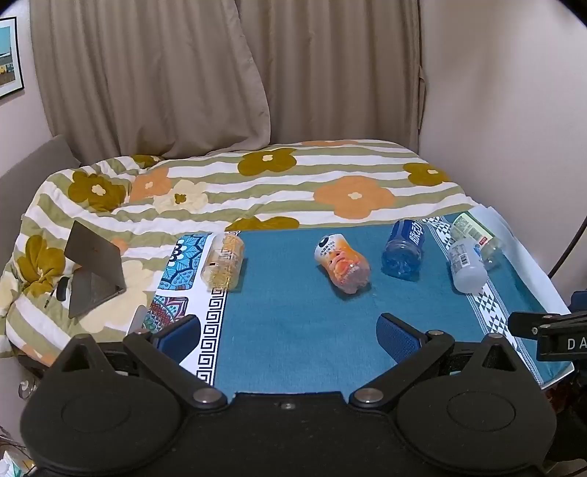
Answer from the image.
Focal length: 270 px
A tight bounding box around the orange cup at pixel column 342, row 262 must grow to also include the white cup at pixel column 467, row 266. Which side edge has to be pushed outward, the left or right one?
right
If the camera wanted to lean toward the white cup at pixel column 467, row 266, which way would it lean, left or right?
right
